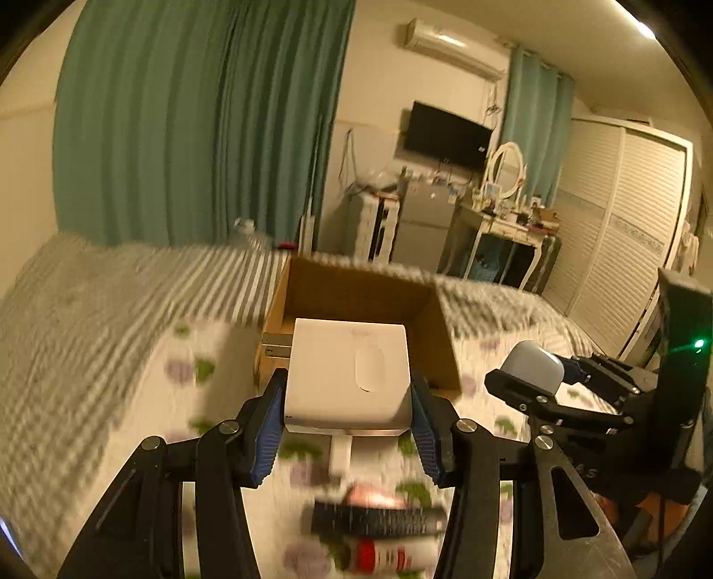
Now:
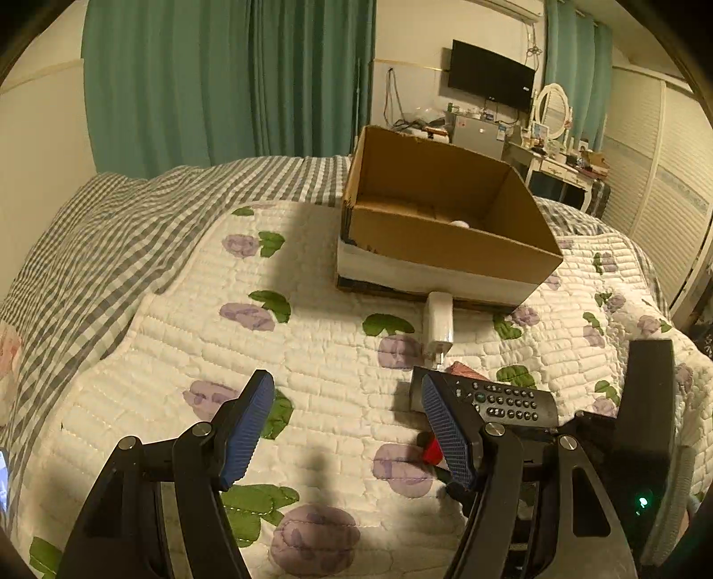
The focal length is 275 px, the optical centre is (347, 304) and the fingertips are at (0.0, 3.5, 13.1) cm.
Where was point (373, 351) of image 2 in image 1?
[286, 474]
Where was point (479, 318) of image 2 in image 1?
[385, 438]
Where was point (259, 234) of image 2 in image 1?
[195, 359]
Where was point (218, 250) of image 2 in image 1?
[160, 375]
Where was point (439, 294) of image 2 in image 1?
[339, 435]
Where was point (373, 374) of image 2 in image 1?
[285, 494]
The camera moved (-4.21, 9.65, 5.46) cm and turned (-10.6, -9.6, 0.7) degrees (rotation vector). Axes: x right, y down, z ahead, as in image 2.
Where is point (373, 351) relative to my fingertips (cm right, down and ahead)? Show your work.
Same point in image 1: (286, 474)
Lens distortion: too large to triangulate
Depth ~ 24.0 cm
Right of the camera = (x - centre x) * depth / focal length = (373 - 347) * 24.0 / 275 = 2.3 cm
Down from the camera = (y - centre y) * depth / focal length = (351 - 304) * 24.0 / 275 = 4.1 cm
Offset = (right, down, depth) - fingertips = (2.3, 4.1, 24.0) - (0.0, 3.5, 13.1) = (2.3, 0.6, 10.9) cm
Between the fingers? no
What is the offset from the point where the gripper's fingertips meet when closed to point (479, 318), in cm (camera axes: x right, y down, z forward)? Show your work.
Same point in image 1: (385, 438)
Lens distortion: too large to triangulate
Depth ~ 28.1 cm
Right of the camera ~ 14.8 cm
Down from the camera ~ 1.5 cm
Offset = (right, down, depth) - fingertips = (14.8, 1.5, 28.1) - (0.0, 3.5, 13.1) = (14.8, -2.0, 15.0) cm
Between the fingers? no
